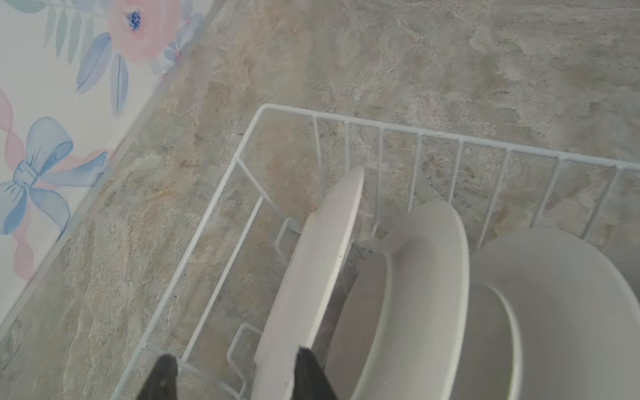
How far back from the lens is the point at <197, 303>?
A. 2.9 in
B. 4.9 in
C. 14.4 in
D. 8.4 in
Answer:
C
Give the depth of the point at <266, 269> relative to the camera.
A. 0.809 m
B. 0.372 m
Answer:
B
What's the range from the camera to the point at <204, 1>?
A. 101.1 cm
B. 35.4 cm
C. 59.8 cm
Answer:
C
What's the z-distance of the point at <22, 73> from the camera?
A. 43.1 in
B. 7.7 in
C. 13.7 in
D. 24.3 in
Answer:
C
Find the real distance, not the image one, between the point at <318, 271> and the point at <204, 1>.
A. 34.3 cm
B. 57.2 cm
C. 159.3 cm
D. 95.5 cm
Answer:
B
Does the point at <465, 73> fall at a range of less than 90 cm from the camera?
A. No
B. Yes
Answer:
B
